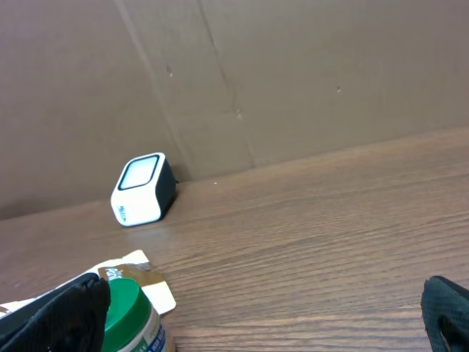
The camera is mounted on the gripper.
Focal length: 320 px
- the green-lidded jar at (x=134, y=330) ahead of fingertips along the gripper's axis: 10.6 centimetres
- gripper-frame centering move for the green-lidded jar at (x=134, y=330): 11.1 centimetres to the left and 14.9 centimetres down
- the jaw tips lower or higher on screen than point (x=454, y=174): lower
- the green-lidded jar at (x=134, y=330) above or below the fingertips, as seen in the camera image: below
